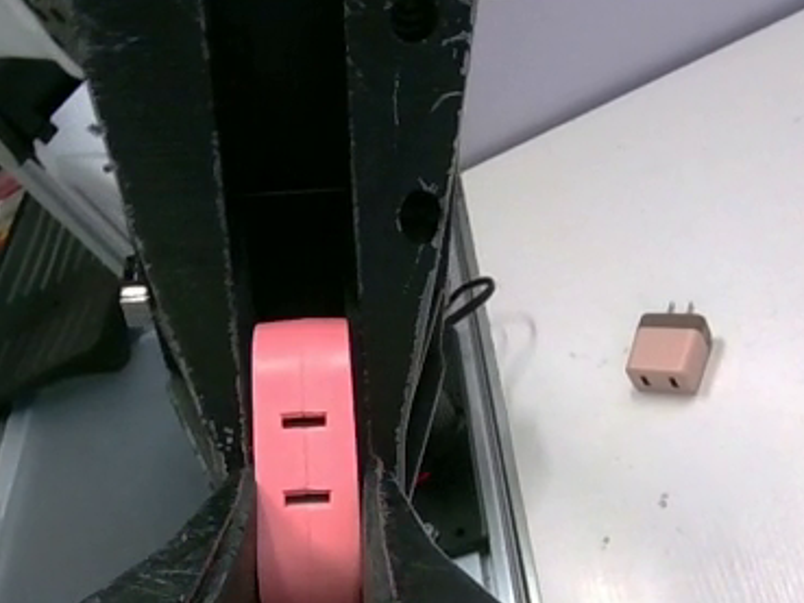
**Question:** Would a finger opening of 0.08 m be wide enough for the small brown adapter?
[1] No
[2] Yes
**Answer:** [2]

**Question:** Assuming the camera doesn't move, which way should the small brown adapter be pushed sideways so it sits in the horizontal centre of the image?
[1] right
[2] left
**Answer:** [2]

